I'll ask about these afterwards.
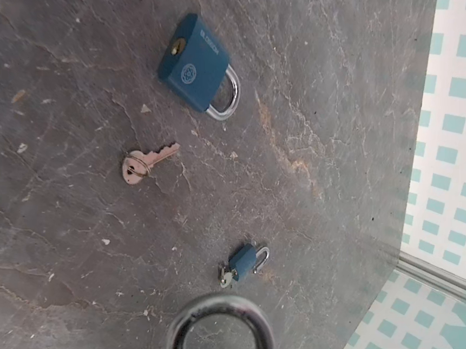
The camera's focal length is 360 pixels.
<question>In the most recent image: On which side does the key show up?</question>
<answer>left</answer>
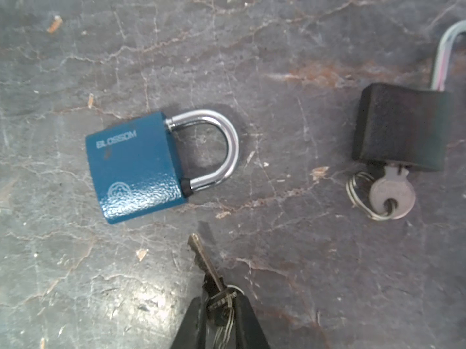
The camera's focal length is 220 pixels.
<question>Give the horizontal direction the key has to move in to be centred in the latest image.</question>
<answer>left</answer>
